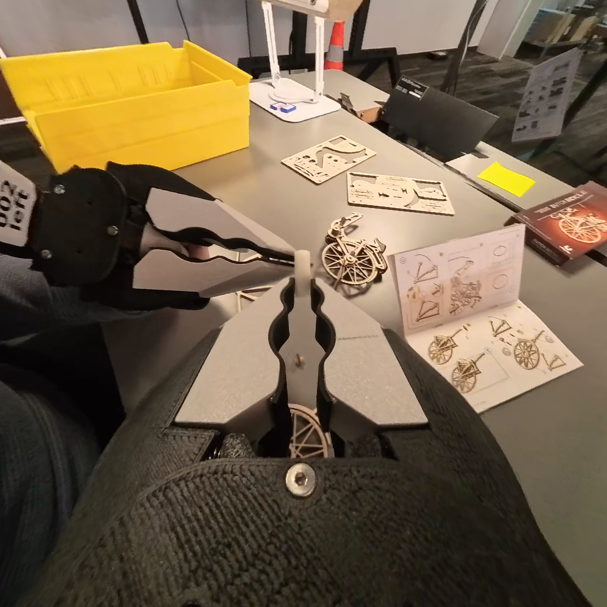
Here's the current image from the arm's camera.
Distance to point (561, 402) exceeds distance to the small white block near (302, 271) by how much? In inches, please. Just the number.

3.6

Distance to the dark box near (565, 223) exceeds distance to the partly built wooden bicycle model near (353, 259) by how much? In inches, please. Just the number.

2.6

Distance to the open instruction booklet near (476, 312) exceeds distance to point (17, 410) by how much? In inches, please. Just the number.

3.5

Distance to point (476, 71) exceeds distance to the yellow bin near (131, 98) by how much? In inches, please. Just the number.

115.4

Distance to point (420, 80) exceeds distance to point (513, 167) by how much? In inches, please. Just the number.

95.3

